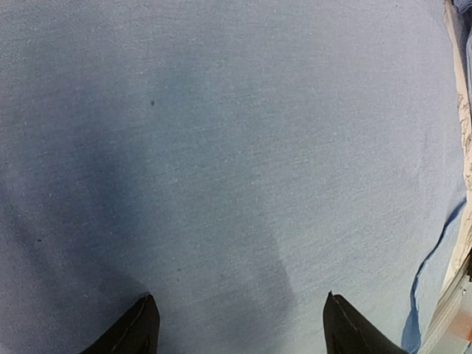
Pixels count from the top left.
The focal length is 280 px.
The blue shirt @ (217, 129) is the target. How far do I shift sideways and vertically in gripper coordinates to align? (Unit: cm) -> To center the blue shirt @ (217, 129) on the tool axis, the gripper moves 0.8 centimeters to the left and 5.9 centimeters up.
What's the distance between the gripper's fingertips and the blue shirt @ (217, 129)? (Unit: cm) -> Right now, the blue shirt @ (217, 129) is 6.7 centimeters from the gripper tips.
